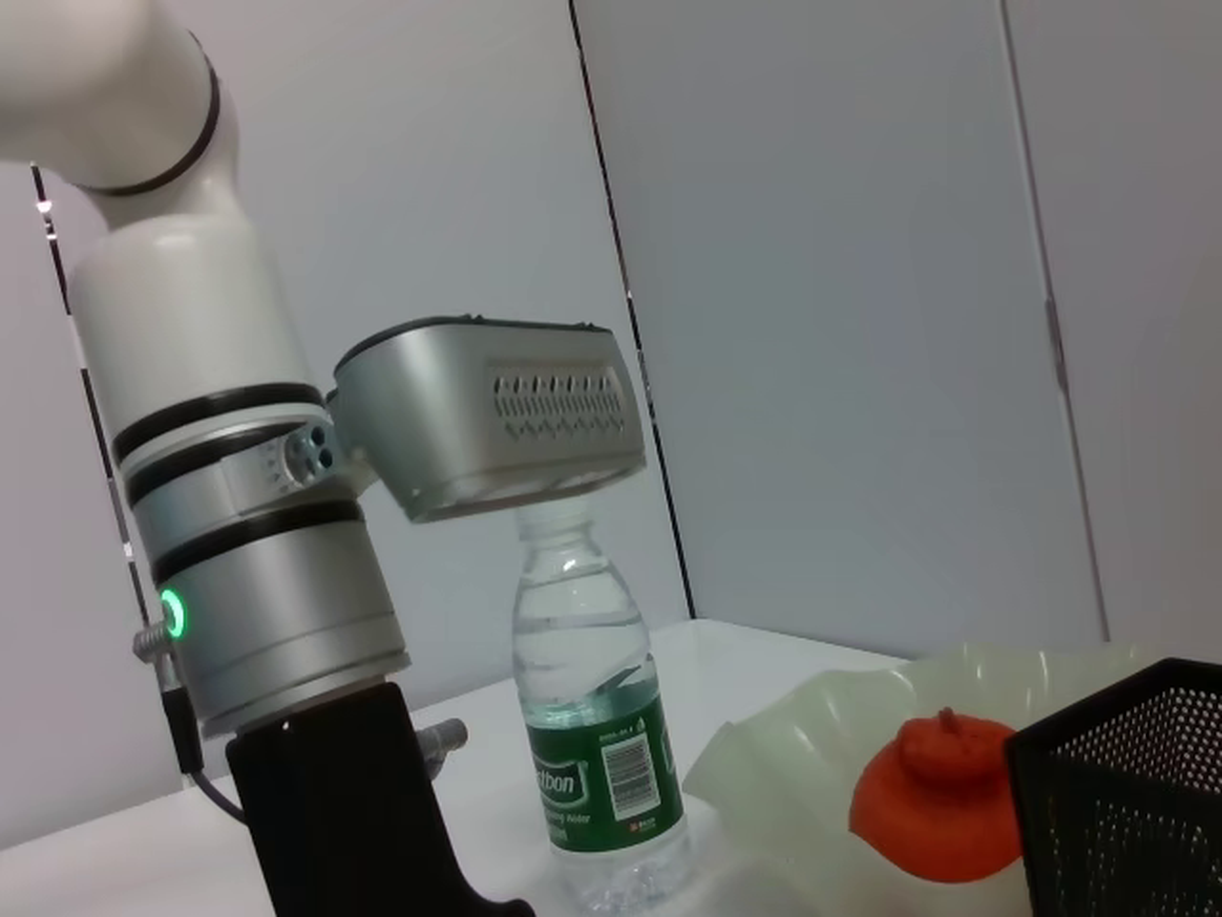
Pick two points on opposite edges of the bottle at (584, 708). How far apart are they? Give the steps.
Real size ≈ 5.7 cm
Opposite edges: (526, 720), (659, 693)
Apparent size = √((659 − 526)² + (720 − 693)²) = 136 px
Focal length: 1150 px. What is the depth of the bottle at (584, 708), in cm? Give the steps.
Distance = focal length × real size / apparent size = 1150 × 5.7 / 136 = 48.2 cm
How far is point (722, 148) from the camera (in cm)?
79.9
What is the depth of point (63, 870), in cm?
66.9
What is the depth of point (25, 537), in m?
0.766
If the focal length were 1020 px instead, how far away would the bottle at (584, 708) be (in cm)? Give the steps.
Distance = focal length × real size / apparent size = 1020 × 5.7 / 136 = 42.8 cm
